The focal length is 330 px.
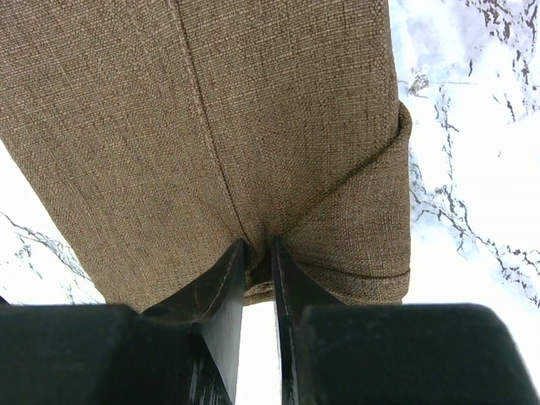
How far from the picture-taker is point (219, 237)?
0.470 feet

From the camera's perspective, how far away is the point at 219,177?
0.128 meters

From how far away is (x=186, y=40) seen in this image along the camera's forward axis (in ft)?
0.352

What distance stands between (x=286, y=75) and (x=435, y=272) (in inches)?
4.26

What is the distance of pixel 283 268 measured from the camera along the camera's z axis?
10.8cm

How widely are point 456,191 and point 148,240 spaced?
5.17 inches

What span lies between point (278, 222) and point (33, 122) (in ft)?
0.342

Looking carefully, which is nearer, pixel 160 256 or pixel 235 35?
pixel 235 35

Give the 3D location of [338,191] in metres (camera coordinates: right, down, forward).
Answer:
(0.024, -0.005, 0.119)

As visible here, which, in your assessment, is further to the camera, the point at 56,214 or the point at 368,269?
the point at 56,214

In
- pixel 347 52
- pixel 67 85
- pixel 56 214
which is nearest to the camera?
pixel 347 52

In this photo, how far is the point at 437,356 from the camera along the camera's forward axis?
3.1 centimetres

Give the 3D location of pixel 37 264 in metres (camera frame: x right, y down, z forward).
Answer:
(-0.141, 0.036, 0.197)

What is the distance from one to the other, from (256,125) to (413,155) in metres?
0.060

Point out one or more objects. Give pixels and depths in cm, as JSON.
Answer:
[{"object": "cloth", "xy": [278, 151], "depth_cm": 12.1}]

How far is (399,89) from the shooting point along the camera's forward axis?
11.4 cm

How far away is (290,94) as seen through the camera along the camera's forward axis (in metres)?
0.110

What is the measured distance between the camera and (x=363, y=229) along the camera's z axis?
0.121 m
